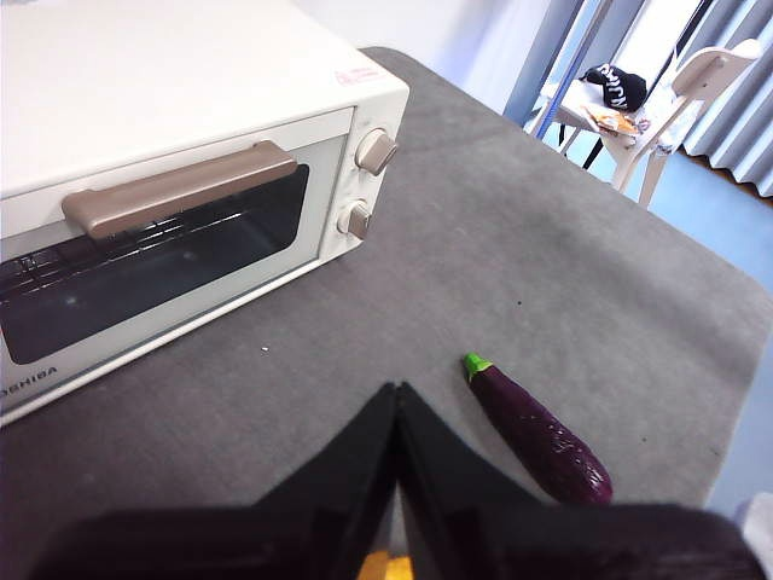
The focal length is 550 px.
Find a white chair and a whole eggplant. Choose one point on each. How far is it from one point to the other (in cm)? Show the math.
White chair: pixel (676, 97), depth ≈ 168.1 cm
Whole eggplant: pixel (539, 431), depth ≈ 45.8 cm
Offset in the image plane ≈ 102.2 cm
Depth offset = 168.1 - 45.8 = 122.3 cm
Straight-line distance = √(offset in the image plane² + depth offset²) = √(102.2² + 122.3²) = 159.4 cm
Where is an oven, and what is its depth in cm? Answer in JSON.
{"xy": [182, 183], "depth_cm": 30.9}
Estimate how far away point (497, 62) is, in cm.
146.3
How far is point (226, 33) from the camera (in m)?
0.424
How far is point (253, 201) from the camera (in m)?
0.402
